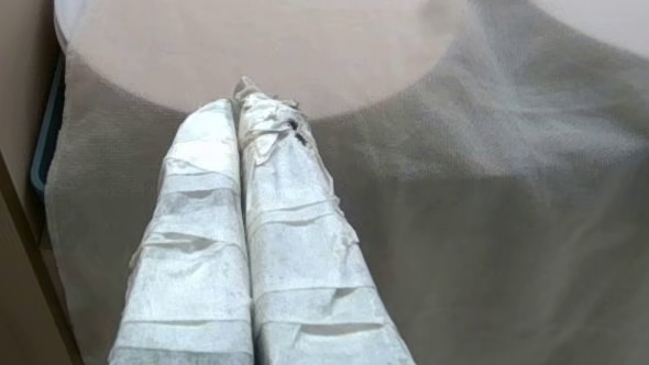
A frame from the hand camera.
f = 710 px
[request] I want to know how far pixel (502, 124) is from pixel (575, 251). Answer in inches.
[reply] 3.6 in
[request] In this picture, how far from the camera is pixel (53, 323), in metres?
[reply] 0.514 m
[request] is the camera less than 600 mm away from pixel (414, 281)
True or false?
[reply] True
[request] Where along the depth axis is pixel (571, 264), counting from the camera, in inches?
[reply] 17.5 in
